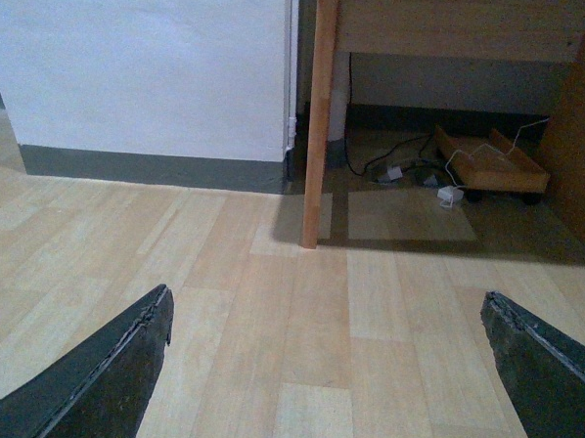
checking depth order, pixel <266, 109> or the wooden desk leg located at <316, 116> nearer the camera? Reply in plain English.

Comparing pixel <266, 109> with the wooden desk leg located at <316, 116>, the nearer to the camera is the wooden desk leg located at <316, 116>.

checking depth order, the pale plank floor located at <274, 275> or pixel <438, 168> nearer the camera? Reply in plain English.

Comparing the pale plank floor located at <274, 275> with pixel <438, 168>, the nearer to the camera is the pale plank floor located at <274, 275>.

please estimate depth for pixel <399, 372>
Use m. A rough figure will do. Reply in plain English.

Measured from the camera, pixel <399, 372> is 0.68 m away.

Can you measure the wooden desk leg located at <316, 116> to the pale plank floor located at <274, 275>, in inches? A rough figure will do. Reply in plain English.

In the real scene, the wooden desk leg located at <316, 116> and the pale plank floor located at <274, 275> are separated by 14 in, point to point.

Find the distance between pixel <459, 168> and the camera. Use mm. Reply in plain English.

From the viewpoint of this photo, pixel <459, 168> is 1334 mm away.

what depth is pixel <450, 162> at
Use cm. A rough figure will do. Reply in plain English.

The distance from the camera to pixel <450, 162> is 140 cm.

